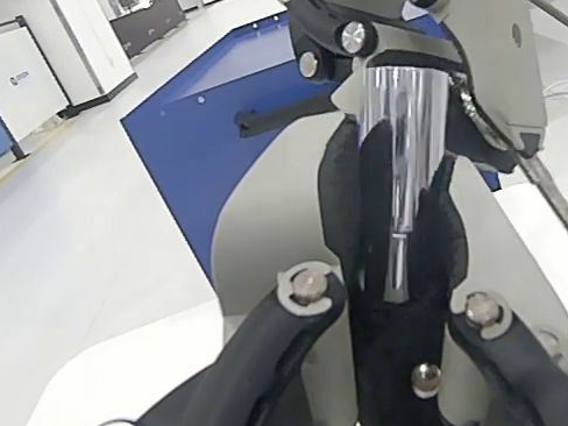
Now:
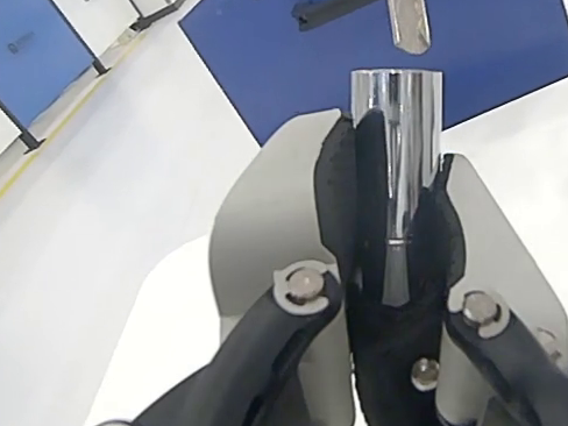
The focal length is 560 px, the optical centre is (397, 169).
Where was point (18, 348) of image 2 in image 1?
out of view
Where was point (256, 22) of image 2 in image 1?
[198, 125]
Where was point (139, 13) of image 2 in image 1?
[68, 101]
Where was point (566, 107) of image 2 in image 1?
hidden
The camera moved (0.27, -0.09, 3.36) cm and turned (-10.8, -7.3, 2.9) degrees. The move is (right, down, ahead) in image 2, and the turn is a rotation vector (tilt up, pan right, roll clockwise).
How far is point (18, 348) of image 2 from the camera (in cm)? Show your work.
In image 1: out of view, so can't triangulate
Depth ≈ 184.9 cm
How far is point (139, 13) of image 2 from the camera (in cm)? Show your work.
In image 1: (68, 101)
Lens distortion: too large to triangulate
Depth ≈ 611.8 cm
